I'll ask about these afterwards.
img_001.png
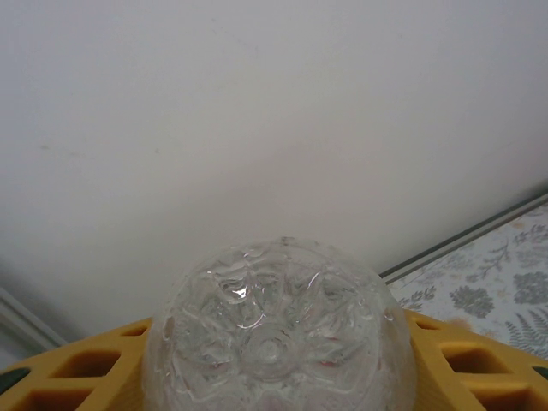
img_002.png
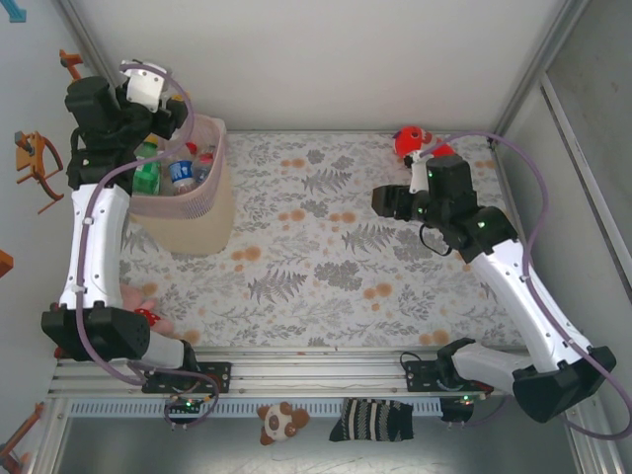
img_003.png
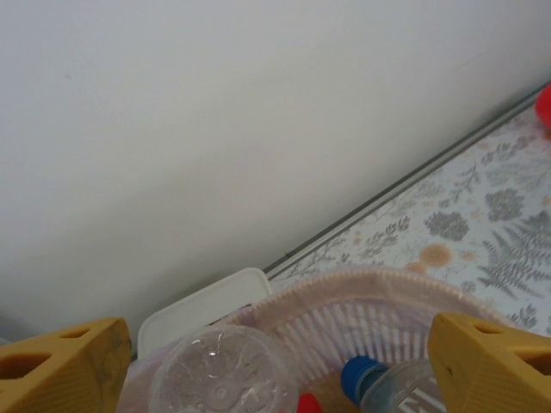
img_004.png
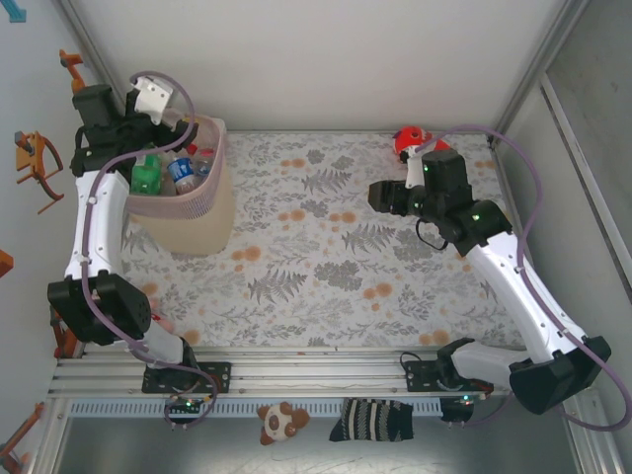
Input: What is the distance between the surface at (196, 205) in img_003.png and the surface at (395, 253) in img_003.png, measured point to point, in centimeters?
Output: 30.7 centimeters
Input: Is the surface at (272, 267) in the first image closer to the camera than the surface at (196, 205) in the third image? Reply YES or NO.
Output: YES
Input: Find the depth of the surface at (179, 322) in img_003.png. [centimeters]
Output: 44.7 centimeters
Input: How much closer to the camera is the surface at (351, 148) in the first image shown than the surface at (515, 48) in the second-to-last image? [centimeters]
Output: 9.5 centimeters
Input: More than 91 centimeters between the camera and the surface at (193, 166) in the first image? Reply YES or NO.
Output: NO
